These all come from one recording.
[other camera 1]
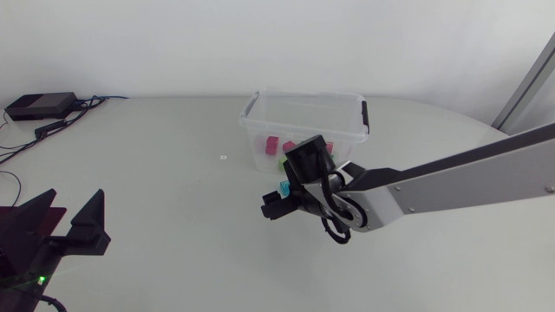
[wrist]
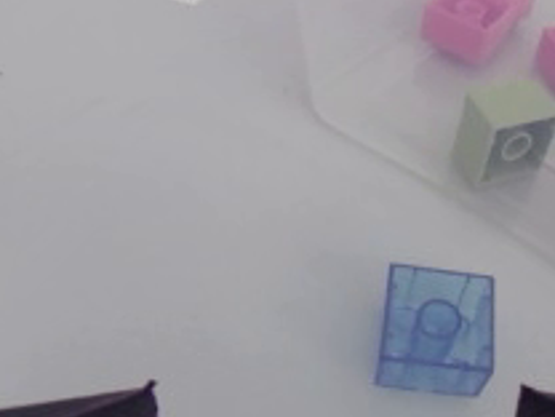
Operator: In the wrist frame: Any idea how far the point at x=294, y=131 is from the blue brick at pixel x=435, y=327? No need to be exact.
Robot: 11 cm
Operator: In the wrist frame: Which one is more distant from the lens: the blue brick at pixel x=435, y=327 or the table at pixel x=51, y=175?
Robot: The table
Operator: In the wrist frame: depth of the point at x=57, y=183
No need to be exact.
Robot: 23 cm
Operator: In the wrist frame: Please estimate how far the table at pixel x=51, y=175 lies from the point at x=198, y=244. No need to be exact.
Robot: 7 cm
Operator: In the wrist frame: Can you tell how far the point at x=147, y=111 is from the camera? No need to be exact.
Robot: 25 cm
